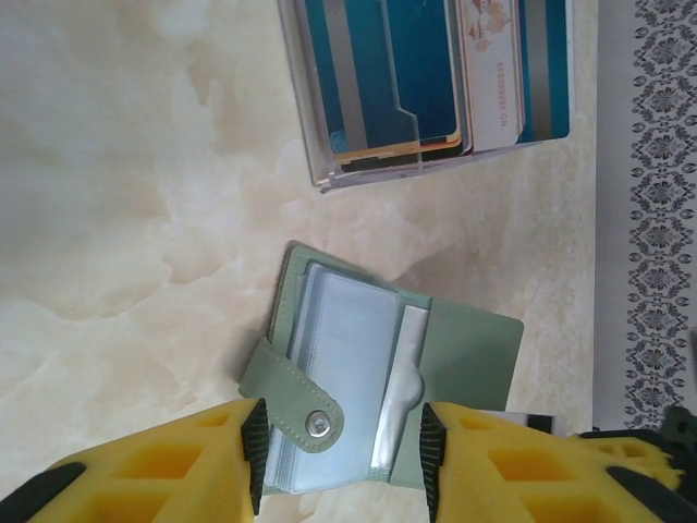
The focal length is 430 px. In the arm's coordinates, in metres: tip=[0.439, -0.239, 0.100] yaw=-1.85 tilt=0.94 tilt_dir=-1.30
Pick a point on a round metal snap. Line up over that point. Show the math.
Round metal snap: at (318, 425)
Going straight down, the gripper lands at: (164, 360)
Gap right in the image ~ 0.043 m
Gap up in the image ~ -0.027 m
Image right, in the arm's axes = (cos(yaw), sin(yaw)) = (cos(-1.85), sin(-1.85)) = (-0.276, -0.961)
Image up, in the arm's axes = (-sin(yaw), cos(yaw)) = (0.961, -0.276)
Move = gap right * image right + gap up * image up = 0.043 * (-0.276, -0.961) + (-0.027) * (0.961, -0.276) = (-0.038, -0.034) m
Target = tip + move = (0.439, -0.239) + (-0.038, -0.034) = (0.401, -0.273) m
Distance to move = sqrt((-0.038)**2 + (-0.034)**2) = 0.051 m
Lined up to begin with (within 0.02 m)? 0.051 >= 0.02, so no
